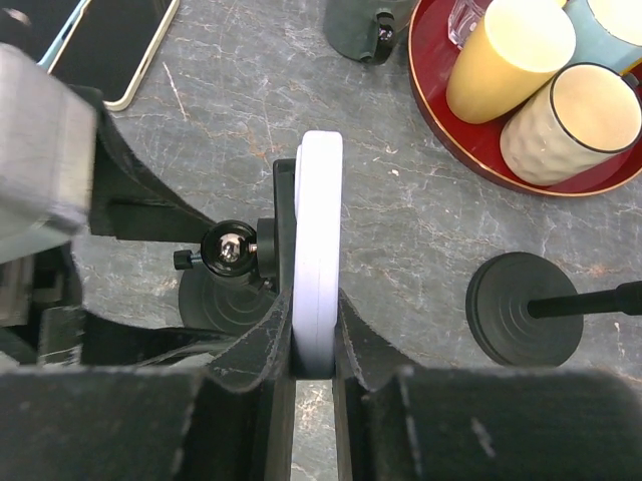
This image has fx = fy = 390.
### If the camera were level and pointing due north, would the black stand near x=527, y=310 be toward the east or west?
east

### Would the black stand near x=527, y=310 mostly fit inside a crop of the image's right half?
yes

